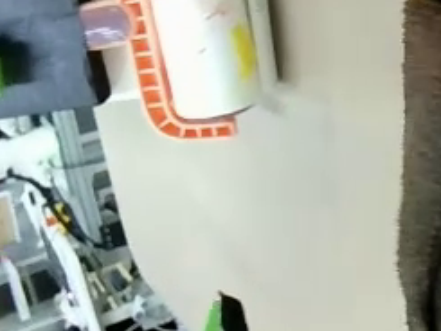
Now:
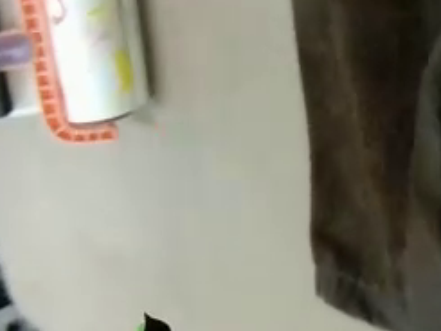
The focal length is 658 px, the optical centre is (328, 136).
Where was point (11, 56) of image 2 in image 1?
[102, 36]
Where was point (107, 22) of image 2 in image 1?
out of view
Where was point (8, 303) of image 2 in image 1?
hidden
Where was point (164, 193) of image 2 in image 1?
[295, 194]
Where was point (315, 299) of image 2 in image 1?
out of view
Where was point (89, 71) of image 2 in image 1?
[199, 52]
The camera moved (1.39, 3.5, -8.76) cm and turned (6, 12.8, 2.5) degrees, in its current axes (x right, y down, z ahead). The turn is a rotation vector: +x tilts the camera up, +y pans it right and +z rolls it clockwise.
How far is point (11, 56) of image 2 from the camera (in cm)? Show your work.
Same point in image 1: (102, 36)
Lens distortion: too large to triangulate
Depth by eye ≈ 38.2 cm
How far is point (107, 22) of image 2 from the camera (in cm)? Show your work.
Same point in image 1: out of view, so can't triangulate
Depth by eye ≈ 37.8 cm
